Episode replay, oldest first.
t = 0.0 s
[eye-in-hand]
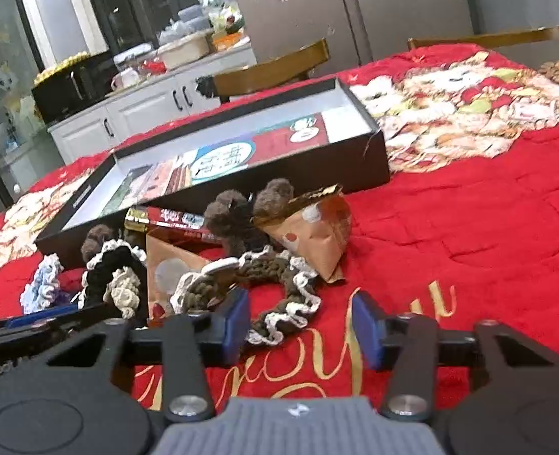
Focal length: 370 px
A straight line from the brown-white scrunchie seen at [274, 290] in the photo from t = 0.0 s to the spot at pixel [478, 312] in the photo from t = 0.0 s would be eleven centimetres long.
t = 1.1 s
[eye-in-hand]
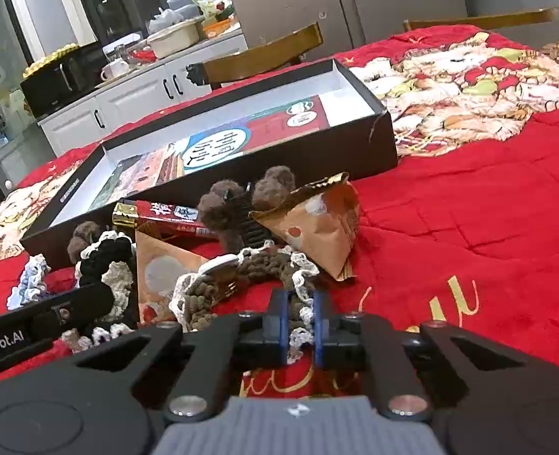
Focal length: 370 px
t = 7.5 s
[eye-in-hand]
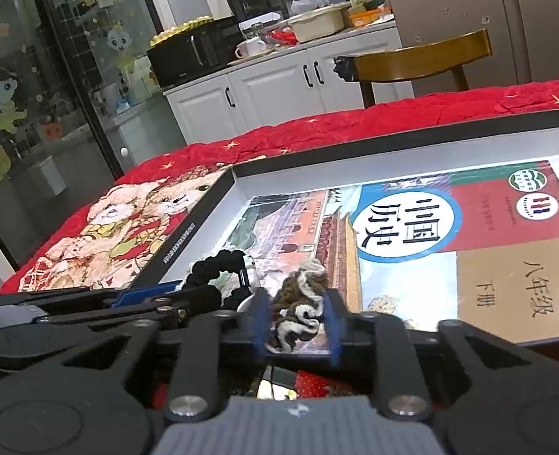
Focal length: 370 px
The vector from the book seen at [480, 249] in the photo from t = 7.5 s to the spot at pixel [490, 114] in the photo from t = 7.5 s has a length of twenty-five centimetres.
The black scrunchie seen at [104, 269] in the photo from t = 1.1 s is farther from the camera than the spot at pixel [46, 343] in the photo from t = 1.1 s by seven centimetres.
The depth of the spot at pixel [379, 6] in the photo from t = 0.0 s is one hundred twenty-three centimetres.
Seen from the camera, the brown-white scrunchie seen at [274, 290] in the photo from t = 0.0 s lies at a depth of twenty centimetres.
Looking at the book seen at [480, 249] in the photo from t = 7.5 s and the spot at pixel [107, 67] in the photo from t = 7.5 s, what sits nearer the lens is the book seen at [480, 249] in the photo from t = 7.5 s.
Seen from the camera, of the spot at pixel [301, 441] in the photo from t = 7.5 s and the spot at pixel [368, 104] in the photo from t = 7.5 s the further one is the spot at pixel [368, 104] in the photo from t = 7.5 s.
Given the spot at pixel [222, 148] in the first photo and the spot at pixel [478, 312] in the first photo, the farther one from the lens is the spot at pixel [222, 148] in the first photo.
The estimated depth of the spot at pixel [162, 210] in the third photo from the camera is forty-five centimetres.
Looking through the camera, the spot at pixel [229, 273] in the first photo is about eighteen centimetres away.
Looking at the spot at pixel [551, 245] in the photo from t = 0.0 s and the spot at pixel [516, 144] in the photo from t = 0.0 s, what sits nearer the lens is the spot at pixel [551, 245] in the photo from t = 0.0 s.
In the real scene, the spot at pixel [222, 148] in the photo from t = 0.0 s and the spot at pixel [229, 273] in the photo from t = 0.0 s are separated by twenty-eight centimetres, point to point.
